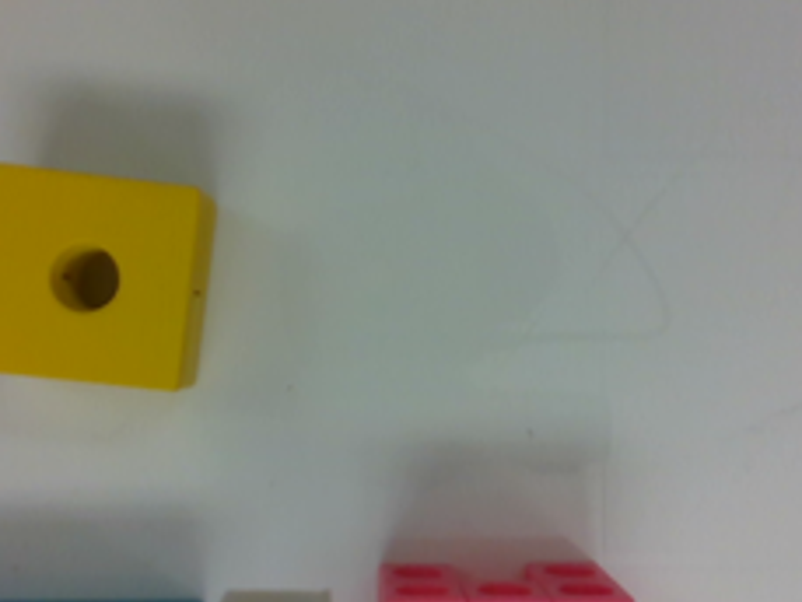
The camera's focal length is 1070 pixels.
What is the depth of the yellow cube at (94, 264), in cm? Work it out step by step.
Real size ≈ 4.7 cm
Opposite edges: (81, 378), (105, 180)
Size in pixels = √((105 - 81)² + (378 - 180)²) = 199 px
Distance from the camera = focal length × real size / size in pixels = 1070 × 4.7 / 199 = 25.3 cm
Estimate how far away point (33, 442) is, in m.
0.278
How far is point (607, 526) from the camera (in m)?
0.281
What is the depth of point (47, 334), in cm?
25.1
